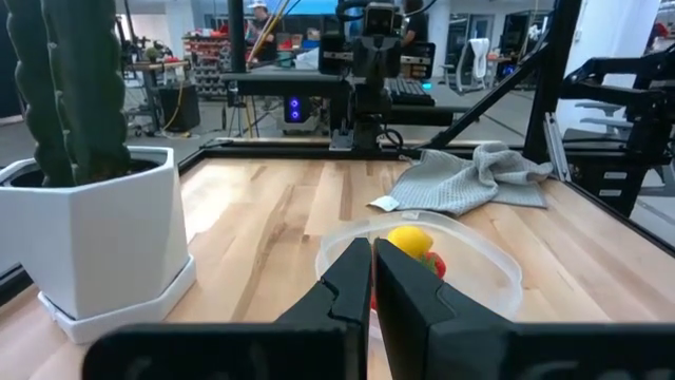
the tupperware at pixel (x=480, y=253) lateral side relative to the gripper = Right.
the tupperware at pixel (x=480, y=253) along-axis distance ahead of gripper = 25.6 centimetres.
fingertips → the lemon at pixel (x=411, y=243) = 26.3 centimetres.
EE-frame vertical error the tupperware at pixel (x=480, y=253) = Down by 15.0 centimetres.
